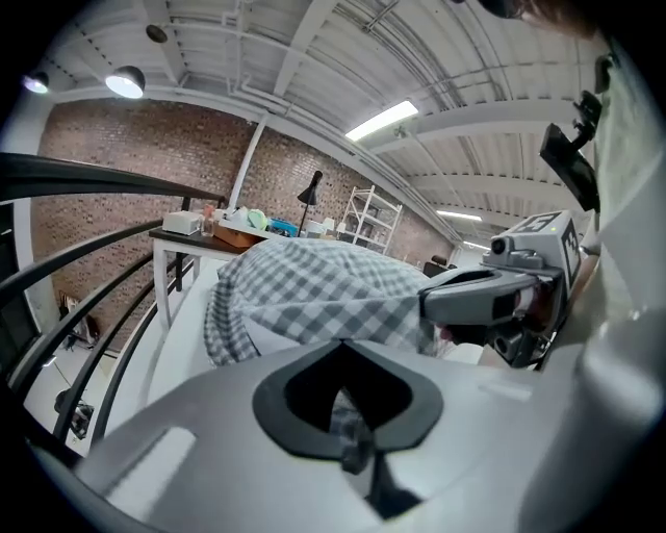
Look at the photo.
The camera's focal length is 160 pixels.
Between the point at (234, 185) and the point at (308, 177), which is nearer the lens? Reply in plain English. Comparing the point at (308, 177) and the point at (234, 185), the smaller distance from the camera belongs to the point at (234, 185).
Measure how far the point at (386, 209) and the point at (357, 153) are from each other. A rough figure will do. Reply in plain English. In the real scene, the point at (386, 209) and the point at (357, 153) are separated by 1.7 meters, point to point.
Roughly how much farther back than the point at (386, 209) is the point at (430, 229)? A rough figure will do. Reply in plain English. Taking the point at (386, 209) as the reference, the point at (430, 229) is farther away by 1.2 meters.
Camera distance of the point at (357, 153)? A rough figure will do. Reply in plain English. Along the camera's viewing axis, the point at (357, 153) is 2.7 meters out.
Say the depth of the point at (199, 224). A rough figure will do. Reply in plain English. The camera sees the point at (199, 224) at a depth of 0.7 meters.
